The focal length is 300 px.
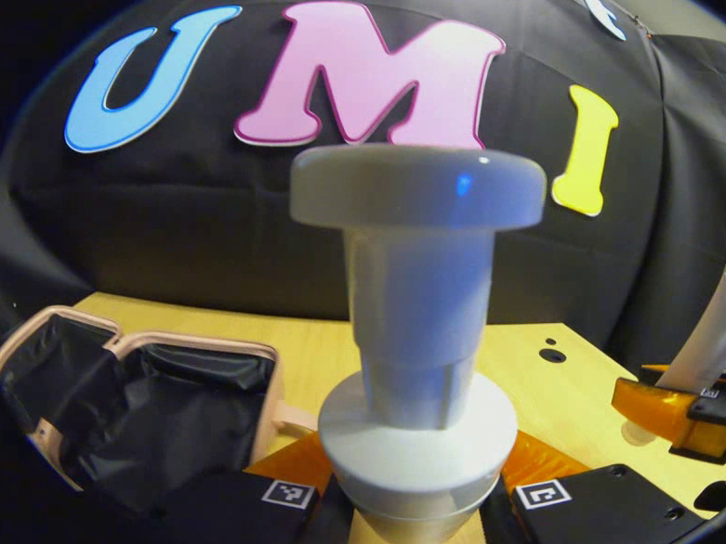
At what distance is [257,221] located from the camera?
1.343 feet

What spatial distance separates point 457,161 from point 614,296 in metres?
0.798

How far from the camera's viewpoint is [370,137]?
0.366m

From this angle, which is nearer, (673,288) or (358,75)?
(358,75)

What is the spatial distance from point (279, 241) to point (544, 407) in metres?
0.465

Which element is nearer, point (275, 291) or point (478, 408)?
point (478, 408)

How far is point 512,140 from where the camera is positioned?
38.8cm

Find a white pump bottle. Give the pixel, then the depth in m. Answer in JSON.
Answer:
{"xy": [416, 348], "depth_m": 0.054}

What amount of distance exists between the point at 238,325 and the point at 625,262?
2.801 ft

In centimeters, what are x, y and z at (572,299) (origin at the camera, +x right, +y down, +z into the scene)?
(45.3, 6.8, 53.1)

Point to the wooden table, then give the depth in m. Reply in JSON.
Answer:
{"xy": [559, 385], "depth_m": 0.354}

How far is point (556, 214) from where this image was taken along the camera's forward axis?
0.445 metres

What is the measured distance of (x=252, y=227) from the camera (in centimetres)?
41.4

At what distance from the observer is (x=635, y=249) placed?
0.502m

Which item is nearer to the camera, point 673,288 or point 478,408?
point 478,408

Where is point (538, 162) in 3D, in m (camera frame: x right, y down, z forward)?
(0.285, -0.215, 0.405)

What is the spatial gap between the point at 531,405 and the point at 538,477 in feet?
1.099

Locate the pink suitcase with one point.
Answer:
(131, 395)

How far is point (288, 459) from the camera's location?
0.298 feet

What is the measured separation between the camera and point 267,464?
0.085m
